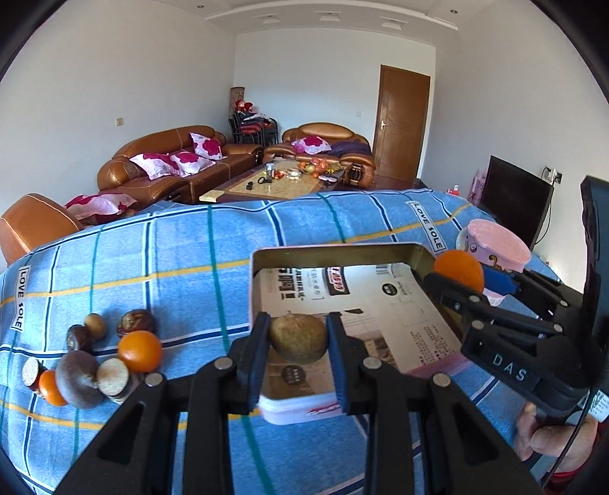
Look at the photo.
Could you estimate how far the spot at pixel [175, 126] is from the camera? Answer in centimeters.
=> 241.5 cm
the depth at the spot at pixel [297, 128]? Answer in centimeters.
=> 335.1 cm
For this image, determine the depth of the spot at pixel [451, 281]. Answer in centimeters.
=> 12.9 cm
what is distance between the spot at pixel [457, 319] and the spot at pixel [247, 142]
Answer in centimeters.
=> 388.0 cm
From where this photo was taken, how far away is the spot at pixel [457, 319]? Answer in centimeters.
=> 19.7 cm
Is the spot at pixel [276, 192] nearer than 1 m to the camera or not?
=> no
